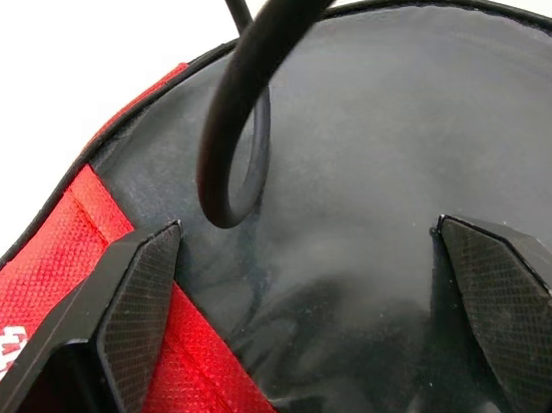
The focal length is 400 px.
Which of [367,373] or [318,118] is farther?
[318,118]

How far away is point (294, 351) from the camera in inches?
3.60

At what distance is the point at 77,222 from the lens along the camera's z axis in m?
0.103

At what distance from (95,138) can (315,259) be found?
0.076 m

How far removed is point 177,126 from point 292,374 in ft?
0.259

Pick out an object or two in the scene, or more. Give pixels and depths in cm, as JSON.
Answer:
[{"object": "black-rubber paddle blade", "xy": [392, 158], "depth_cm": 11.6}]

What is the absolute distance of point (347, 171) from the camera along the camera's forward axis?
0.114 metres

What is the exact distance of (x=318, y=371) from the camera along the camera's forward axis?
89mm

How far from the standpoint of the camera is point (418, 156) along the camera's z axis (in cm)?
11.7

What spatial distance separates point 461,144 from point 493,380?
2.59 inches

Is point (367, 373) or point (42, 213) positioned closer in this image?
point (367, 373)

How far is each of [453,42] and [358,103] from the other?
4.5cm

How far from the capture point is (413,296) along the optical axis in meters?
0.097

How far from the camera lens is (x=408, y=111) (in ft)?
0.407

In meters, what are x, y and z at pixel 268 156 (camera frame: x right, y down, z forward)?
(-0.002, -0.015, 0.117)

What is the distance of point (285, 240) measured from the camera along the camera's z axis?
0.344 ft

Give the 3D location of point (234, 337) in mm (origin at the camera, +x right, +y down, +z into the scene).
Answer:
(-10, 31, 93)
